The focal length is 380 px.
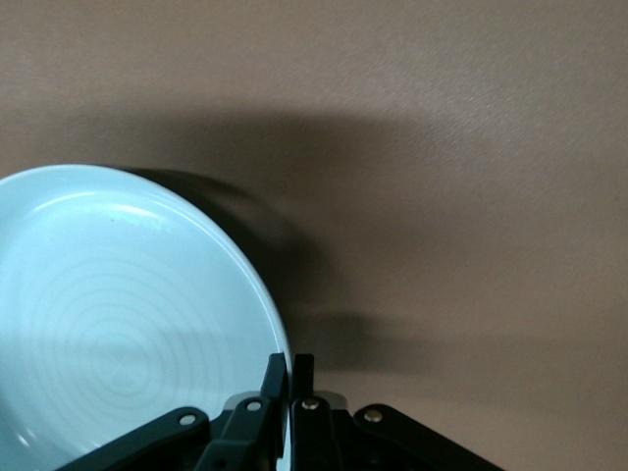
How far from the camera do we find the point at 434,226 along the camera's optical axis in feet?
0.523

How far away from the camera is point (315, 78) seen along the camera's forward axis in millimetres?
148

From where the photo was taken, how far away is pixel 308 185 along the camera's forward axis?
16.1 centimetres

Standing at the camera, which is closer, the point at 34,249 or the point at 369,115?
the point at 369,115

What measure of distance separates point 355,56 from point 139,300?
0.451 feet

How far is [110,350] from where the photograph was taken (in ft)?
0.580

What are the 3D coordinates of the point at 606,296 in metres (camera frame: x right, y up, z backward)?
(0.123, -0.025, -0.159)

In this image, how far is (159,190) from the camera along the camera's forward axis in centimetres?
14.9

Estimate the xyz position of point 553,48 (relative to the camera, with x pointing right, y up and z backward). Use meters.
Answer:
(0.087, 0.069, -0.138)

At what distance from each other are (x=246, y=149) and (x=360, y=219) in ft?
0.185

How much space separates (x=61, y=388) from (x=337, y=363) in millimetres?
136

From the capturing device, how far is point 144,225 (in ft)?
0.524

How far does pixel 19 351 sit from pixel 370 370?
17.0cm

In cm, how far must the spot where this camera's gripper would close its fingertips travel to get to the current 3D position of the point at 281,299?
3.4

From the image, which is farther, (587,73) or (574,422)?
(574,422)

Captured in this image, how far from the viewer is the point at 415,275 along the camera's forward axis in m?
0.166

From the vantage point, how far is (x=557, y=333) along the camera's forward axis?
166 millimetres

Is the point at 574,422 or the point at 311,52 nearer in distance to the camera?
the point at 311,52

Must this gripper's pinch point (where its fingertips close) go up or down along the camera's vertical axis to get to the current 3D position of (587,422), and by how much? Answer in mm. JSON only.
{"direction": "down", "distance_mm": 27}

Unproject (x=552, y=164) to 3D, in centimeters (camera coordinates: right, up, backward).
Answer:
(9.3, 2.9, -14.8)

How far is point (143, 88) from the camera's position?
0.511 ft

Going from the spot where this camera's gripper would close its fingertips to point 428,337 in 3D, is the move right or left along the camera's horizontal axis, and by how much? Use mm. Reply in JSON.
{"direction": "right", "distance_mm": 62}

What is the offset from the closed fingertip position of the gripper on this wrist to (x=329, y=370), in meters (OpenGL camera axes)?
(0.017, -0.005, -0.019)

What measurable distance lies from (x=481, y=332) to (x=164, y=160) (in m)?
0.159

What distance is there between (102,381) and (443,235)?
172 mm
